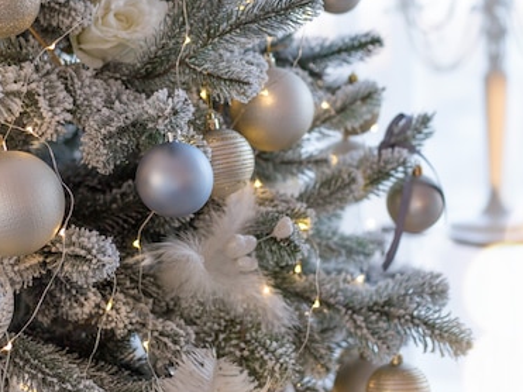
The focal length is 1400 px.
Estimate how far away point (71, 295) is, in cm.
136.0
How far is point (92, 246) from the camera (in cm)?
129.3
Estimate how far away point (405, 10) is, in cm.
286.4
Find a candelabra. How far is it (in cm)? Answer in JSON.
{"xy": [499, 16], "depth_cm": 276.6}
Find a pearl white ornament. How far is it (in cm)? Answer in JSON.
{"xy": [11, 203], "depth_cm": 121.5}
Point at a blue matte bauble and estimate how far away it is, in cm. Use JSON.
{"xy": [174, 179], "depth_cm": 128.5}
